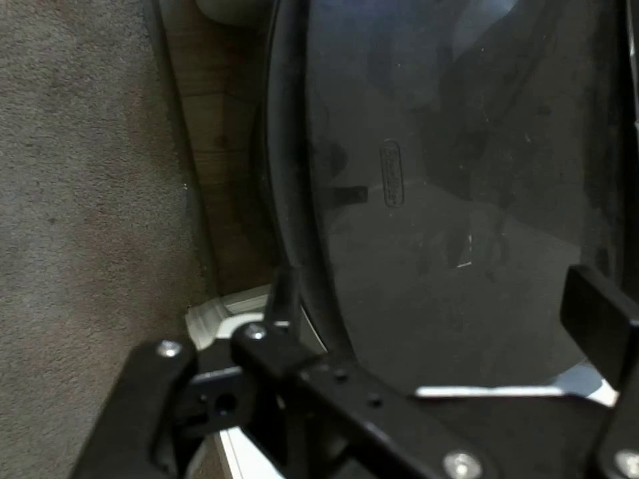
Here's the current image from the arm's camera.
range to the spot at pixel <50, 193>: 30.3 in
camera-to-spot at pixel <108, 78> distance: 30.3 in
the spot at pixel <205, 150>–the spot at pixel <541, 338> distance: 24.8 in
